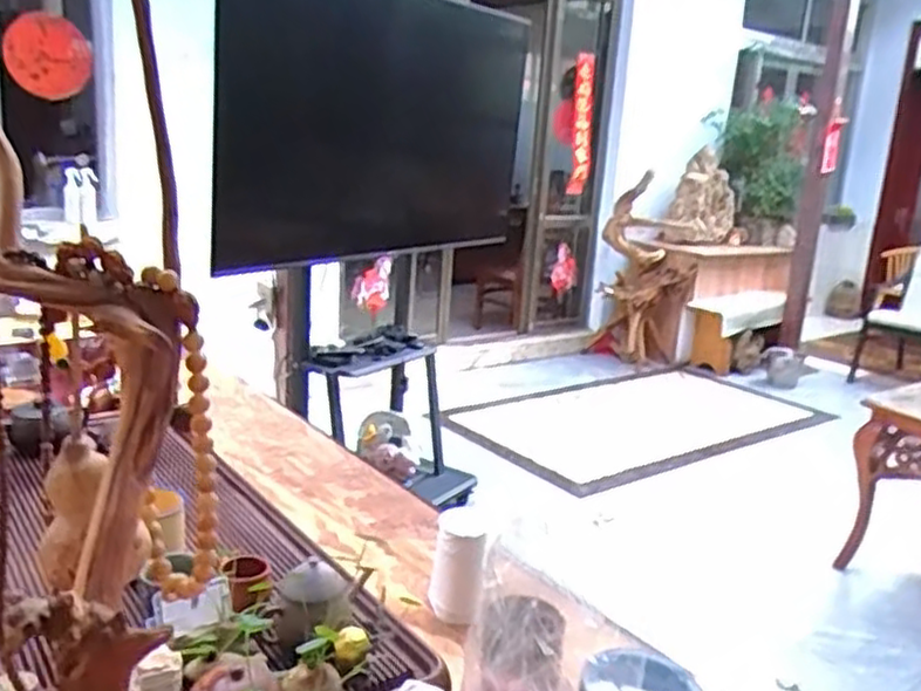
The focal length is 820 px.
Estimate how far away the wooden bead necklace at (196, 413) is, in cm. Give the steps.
Opposite edges: (175, 274), (175, 599)
True span: about 20.4 cm
Apparent span = 599 - 274 = 325 px
Distance = focal length * true span / apparent span = 820 * 20.4 / 325 = 51.5 cm
